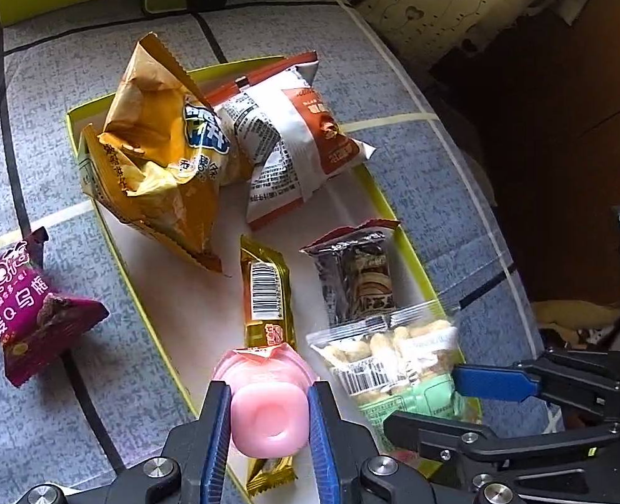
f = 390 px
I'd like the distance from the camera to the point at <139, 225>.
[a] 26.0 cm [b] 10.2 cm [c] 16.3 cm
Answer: c
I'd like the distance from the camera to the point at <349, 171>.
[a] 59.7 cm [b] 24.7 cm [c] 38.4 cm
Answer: b
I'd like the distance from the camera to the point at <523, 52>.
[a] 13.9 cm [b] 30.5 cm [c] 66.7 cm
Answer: c
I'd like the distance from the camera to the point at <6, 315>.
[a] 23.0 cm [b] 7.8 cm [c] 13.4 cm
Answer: c
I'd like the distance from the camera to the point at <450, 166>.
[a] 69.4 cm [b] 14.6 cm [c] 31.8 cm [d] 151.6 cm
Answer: c
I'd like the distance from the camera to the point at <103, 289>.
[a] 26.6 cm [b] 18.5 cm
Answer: b
